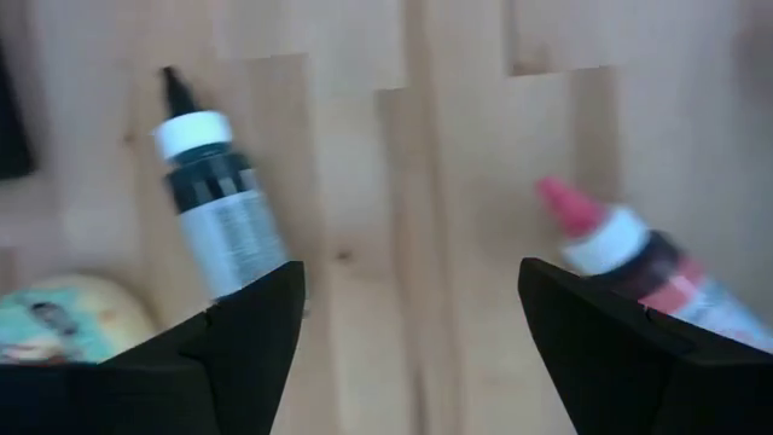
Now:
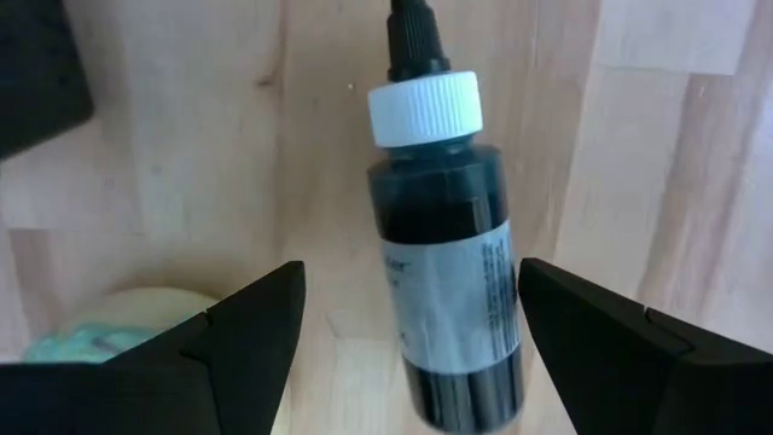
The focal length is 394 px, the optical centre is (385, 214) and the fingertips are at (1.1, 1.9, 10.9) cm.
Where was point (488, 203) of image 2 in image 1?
[232, 177]
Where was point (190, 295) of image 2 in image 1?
[106, 281]
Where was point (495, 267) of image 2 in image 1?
[243, 215]
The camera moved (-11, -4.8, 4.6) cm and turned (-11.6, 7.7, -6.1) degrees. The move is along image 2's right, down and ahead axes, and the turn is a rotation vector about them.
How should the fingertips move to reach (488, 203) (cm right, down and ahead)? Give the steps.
Same point in image 1: (232, 177)
Lens distortion: small
With the camera's turn undone = (232, 177) rotated by (11.6, -7.7, 6.1) degrees = (168, 67)
Shift in x = 168 - 488 = -320 px
Pixels from centre = 168 - 385 = -217 px
Depth = (focal length * move right - pixels from centre * move ahead) / shift = (394 * (-11) - (-217) * 4.6) / (-320) = (-4334 - (-998.2)) / (-320) = -3335.8 / (-320) = 10.4 cm
Right of the camera = (x - centre x) * depth / focal length = (488 - 385) * 10.4 / 394 = 2.7 cm
Down from the camera = (y - centre y) * depth / focal length = (203 - 214) * 10.4 / 394 = -0.3 cm
Offset = (right, down, depth) - fingertips = (2.7, -0.3, 10.4) - (1.1, 1.9, 10.9) = (1.6, -2.2, -0.5) cm
Between the fingers? no
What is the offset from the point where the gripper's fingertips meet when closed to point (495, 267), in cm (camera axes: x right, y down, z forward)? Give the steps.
Same point in image 1: (243, 215)
Lens distortion: small
With the camera's turn undone = (243, 215) rotated by (11.6, -7.7, 6.1) degrees = (180, 112)
Shift in x = 180 - 495 = -315 px
Pixels from centre = 180 - 385 = -205 px
Depth = (focal length * move right - pixels from centre * move ahead) / shift = (394 * (-11) - (-205) * 4.6) / (-315) = (-4334 - (-943)) / (-315) = -3391 / (-315) = 10.8 cm
Right of the camera = (x - centre x) * depth / focal length = (495 - 385) * 10.8 / 394 = 3.0 cm
Down from the camera = (y - centre y) * depth / focal length = (267 - 214) * 10.8 / 394 = 1.5 cm
Offset = (right, down, depth) - fingertips = (3.0, 1.5, 10.8) - (1.1, 1.9, 10.9) = (1.9, -0.4, -0.1) cm
Between the fingers? yes
